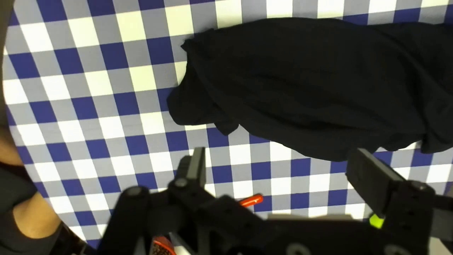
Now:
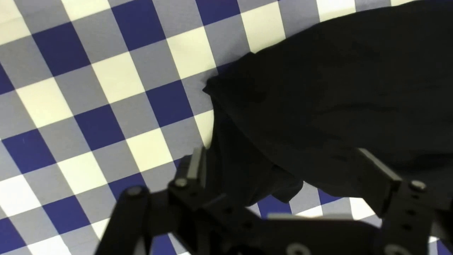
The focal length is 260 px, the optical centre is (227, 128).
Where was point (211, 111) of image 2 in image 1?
[185, 61]
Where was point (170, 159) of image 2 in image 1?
[155, 88]
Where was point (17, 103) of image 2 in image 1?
[67, 28]
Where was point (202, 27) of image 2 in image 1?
[189, 5]
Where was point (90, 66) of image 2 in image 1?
[115, 14]
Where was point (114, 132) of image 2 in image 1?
[122, 61]
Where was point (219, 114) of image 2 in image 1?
[188, 64]
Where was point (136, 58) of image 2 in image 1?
[144, 16]
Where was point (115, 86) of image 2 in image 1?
[128, 31]
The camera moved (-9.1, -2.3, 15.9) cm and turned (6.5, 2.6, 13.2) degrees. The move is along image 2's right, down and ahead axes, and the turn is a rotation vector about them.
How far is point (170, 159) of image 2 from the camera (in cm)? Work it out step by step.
Match in image 1: (155, 88)
Lens distortion: small
Corrected for the turn = (155, 88) rotated by (-6.5, -2.6, -13.2) degrees = (139, 136)
Parallax in x = 139 − 170 = -31 px
Pixels from centre = 139 − 227 = -88 px
Depth = (focal length × move right − pixels from centre × move ahead) / parallax = (260 × (-9.1) − (-88) × 15.9) / (-31) = (-2366 − (-1399.2)) / (-31) = -966.8 / (-31) = 31.2 cm
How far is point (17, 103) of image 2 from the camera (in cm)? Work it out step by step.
Match in image 1: (67, 28)
Lens distortion: small
Corrected for the turn = (67, 28) rotated by (-6.5, -2.6, -13.2) degrees = (40, 98)
Parallax in x = 40 − 17 = 23 px
Pixels from centre = 40 − 227 = -187 px
Depth = (focal length × move right − pixels from centre × move ahead) / parallax = (260 × (-9.1) − (-187) × 15.9) / 23 = (-2366 − (-2973.3)) / 23 = 607.3 / 23 = 26.4 cm
